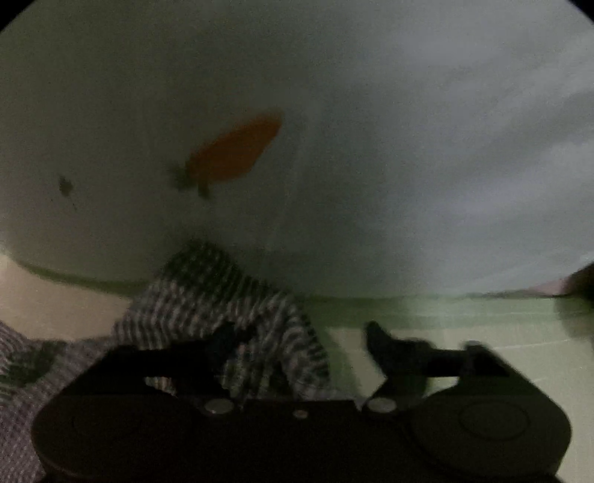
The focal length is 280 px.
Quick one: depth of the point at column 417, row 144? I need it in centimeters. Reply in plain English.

It's about 11.4 centimeters away.

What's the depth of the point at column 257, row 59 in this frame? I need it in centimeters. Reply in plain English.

Roughly 8.3 centimeters.

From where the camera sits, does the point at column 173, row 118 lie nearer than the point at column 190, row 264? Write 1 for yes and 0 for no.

1

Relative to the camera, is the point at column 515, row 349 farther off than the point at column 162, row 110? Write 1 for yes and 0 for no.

1

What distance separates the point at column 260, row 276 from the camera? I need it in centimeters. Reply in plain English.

Approximately 23.8 centimeters.

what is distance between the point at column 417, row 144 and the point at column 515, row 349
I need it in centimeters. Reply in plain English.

Close to 26.8 centimeters.

